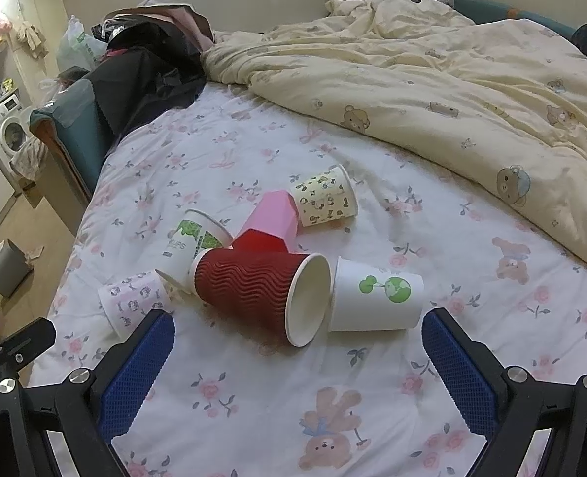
Is it the surface at <417, 79> or the surface at <503, 252> that's closer to the camera?
Answer: the surface at <503, 252>
If I'm looking through this camera, how far away is the surface at <426, 358>? No need to be exact.
Answer: around 25 centimeters
Would you say the surface at <310, 444> or the surface at <371, 5> is farther from the camera?
Answer: the surface at <371, 5>
